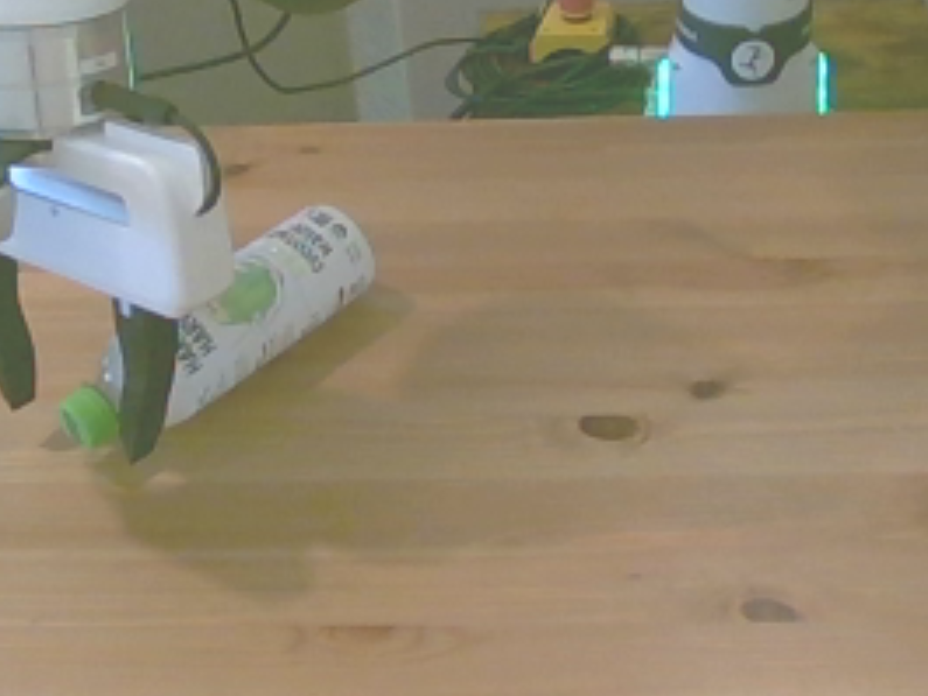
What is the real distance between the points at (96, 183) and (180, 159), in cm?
4.6
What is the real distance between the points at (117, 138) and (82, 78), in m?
0.030
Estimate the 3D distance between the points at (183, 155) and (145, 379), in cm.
13.8
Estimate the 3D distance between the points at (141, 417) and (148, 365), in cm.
3.2
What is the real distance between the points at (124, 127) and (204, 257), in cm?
6.6
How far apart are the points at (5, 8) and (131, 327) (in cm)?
15.6
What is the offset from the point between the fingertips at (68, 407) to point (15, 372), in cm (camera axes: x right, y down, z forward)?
-3.3, -1.6, 1.5
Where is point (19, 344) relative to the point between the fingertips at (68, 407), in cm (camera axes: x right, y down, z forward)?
-3.0, -3.1, 1.2
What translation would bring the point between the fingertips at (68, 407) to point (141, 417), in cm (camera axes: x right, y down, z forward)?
4.5, 0.2, -2.5
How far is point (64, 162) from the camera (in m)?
0.600
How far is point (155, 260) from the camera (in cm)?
58.8
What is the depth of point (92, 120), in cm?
60.2
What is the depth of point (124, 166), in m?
0.578
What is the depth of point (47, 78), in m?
0.578
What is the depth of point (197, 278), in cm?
60.0
